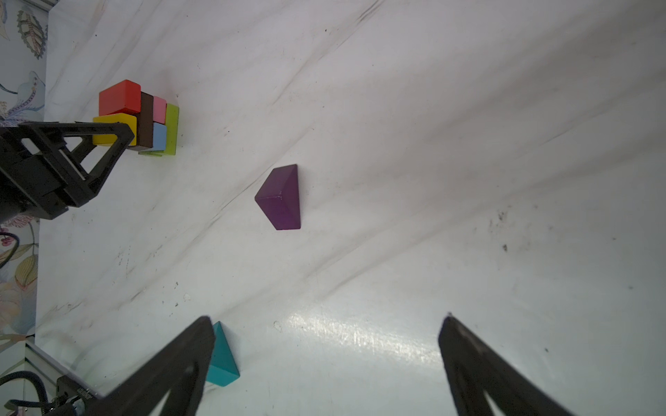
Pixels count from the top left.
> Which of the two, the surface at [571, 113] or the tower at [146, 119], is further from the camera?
tower at [146, 119]
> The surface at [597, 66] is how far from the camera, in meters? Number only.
0.135
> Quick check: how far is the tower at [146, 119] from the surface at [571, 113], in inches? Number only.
15.1
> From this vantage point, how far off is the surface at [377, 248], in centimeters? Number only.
18.7
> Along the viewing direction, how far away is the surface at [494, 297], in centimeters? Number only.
15.2
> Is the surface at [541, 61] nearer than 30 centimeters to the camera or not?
Yes.
